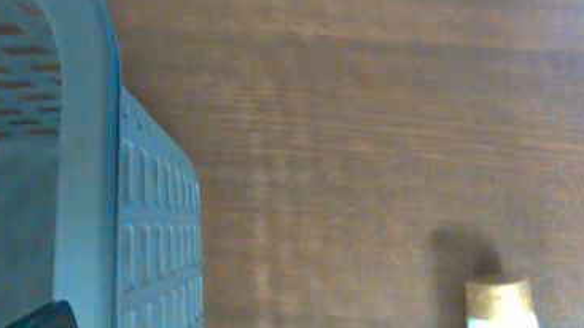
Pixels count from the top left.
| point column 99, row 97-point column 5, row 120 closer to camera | point column 99, row 97 |
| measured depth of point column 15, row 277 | 0.444 m |
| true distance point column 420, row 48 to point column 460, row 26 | 0.041 m |
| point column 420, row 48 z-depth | 0.439 m |
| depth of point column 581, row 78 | 0.420 m |
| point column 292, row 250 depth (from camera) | 0.429 m |
